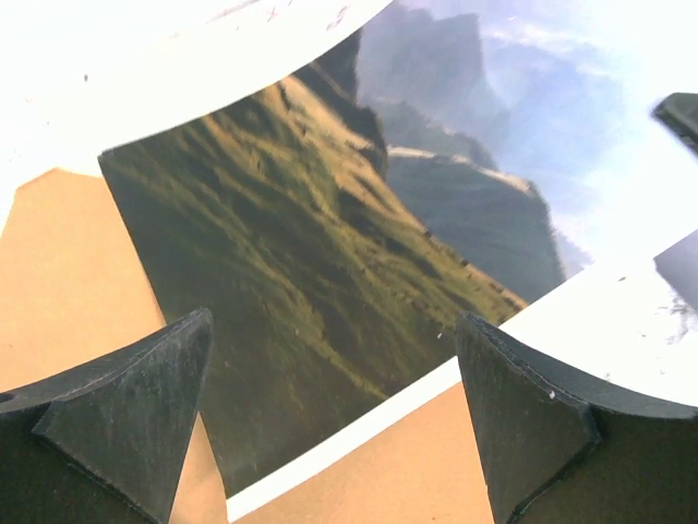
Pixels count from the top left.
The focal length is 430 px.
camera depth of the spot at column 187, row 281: 31.7 centimeters
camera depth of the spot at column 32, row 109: 32.1 centimeters
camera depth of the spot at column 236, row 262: 33.3 centimeters
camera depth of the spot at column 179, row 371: 12.1 centimeters
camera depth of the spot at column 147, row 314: 30.1 centimeters
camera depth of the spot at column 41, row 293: 28.4 centimeters
